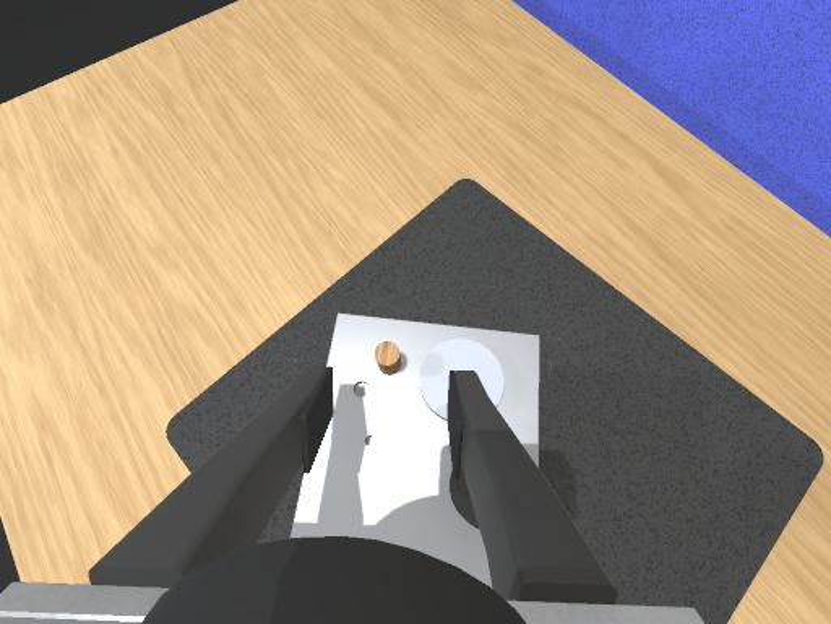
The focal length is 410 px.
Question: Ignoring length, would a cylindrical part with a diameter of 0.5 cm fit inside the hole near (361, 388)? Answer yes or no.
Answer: Yes

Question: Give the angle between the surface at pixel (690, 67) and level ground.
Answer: Approx. 90°

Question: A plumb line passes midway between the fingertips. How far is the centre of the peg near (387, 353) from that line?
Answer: Approx. 2.1 cm

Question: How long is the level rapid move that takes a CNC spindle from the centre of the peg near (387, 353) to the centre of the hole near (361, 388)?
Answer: Approx. 1.9 cm

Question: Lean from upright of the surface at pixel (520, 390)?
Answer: Approx. 90°

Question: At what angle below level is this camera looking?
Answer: Approx. 68°

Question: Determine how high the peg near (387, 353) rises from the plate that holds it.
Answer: Approx. 1.8 cm

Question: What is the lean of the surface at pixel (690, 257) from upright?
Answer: Approx. 90°

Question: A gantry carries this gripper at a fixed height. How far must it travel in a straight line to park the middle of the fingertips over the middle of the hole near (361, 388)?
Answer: Approx. 1.9 cm

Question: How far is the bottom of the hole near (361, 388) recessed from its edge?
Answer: Approx. 0.5 cm

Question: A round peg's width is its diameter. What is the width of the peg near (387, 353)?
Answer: Approx. 1.2 cm

